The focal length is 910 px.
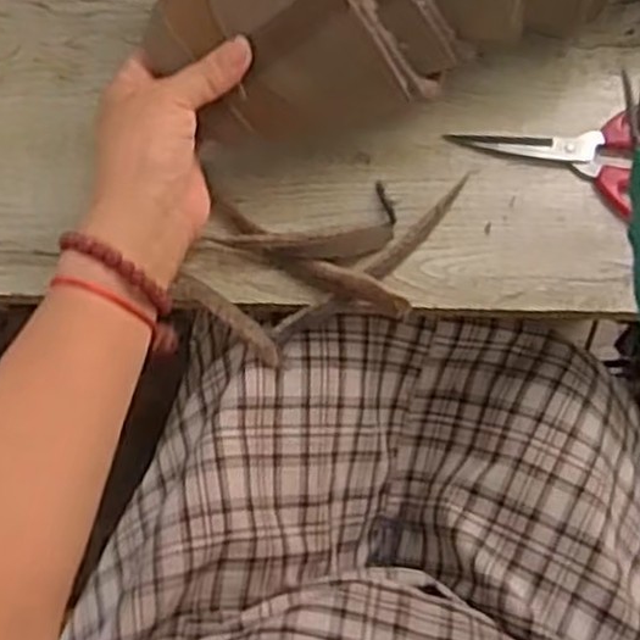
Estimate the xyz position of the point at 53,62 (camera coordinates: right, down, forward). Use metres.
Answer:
(-0.173, -0.167, 0.592)

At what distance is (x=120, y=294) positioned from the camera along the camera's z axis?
0.439m

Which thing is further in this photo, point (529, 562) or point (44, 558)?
point (529, 562)

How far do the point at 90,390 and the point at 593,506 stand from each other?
1.027 ft

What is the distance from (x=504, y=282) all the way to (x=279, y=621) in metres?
0.237

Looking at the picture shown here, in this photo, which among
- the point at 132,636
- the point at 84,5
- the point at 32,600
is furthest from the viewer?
the point at 84,5

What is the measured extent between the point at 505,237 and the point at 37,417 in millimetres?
300

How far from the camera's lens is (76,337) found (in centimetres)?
42.7

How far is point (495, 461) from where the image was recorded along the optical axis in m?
0.582

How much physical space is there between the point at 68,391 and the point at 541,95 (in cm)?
35.9

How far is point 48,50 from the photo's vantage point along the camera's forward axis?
59.4 cm

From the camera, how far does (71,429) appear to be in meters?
0.418

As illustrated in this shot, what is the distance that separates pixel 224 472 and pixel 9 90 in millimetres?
285

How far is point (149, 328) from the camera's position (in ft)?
1.519

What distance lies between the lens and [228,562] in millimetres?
508

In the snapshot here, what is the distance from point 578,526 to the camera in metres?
0.551

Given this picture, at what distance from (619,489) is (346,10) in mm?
342

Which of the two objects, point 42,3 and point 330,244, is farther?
point 42,3

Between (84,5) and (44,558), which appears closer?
(44,558)

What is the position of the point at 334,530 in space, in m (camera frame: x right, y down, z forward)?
(0.009, 0.132, 0.571)

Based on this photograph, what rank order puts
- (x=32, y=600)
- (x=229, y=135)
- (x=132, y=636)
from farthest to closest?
(x=229, y=135) → (x=132, y=636) → (x=32, y=600)

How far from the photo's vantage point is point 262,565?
1.700 feet

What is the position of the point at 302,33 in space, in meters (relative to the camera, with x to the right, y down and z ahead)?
(-0.009, -0.151, 0.479)
